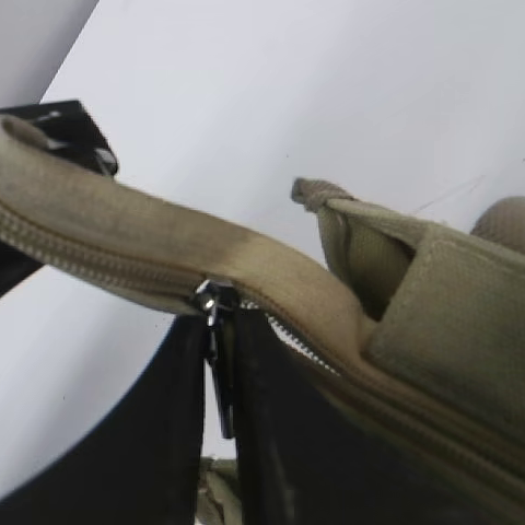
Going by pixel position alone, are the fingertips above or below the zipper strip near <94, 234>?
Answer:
In the photo, the fingertips are below the zipper strip near <94, 234>.
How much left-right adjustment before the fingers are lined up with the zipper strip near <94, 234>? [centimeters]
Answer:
2.5cm to the left, more or less.
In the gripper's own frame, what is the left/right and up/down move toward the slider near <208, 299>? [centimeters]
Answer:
That's 0.3cm to the left and 1.6cm up.
